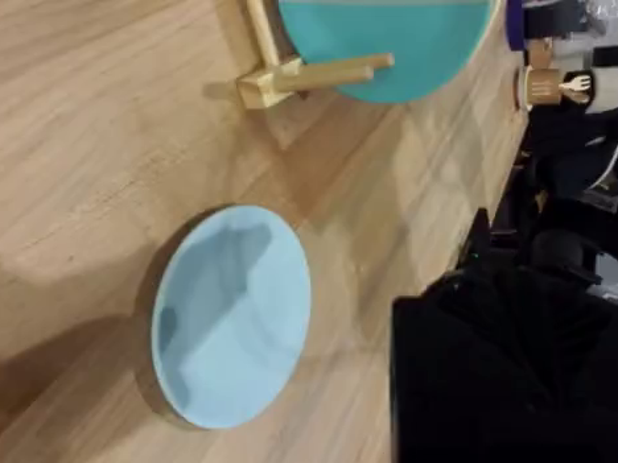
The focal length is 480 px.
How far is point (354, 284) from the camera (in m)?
0.37
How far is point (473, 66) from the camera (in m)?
0.63
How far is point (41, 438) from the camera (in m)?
0.17
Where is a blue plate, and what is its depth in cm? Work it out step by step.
Pixel: (233, 298)
Endpoints: (208, 428), (253, 206)
Apparent span = sqrt((253 - 208)^2 + (428 - 206)^2) = 227 px
True span ≈ 11.3 cm
Depth = focal length * true span / apparent span = 480 * 11.3 / 227 = 23.9 cm
